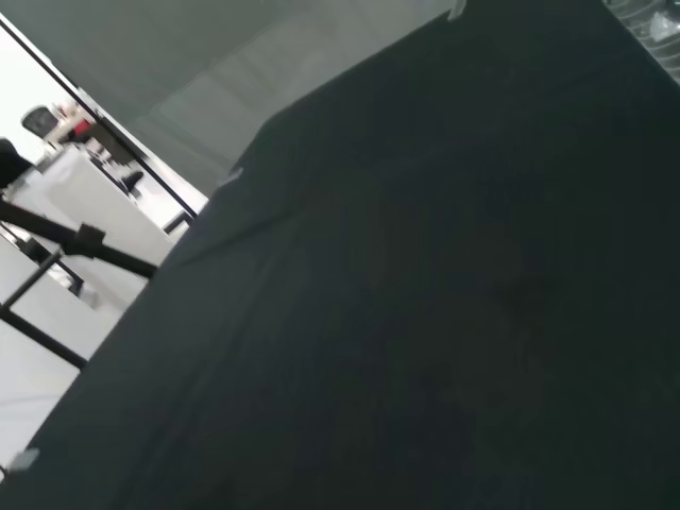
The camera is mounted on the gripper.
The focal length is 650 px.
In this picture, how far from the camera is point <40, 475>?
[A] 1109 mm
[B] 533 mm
B
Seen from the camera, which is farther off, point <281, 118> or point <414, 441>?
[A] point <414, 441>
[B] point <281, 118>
B
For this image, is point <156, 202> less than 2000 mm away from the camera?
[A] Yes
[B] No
B
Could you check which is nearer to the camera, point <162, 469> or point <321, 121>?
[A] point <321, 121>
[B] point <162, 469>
B
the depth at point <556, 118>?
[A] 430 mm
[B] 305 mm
A
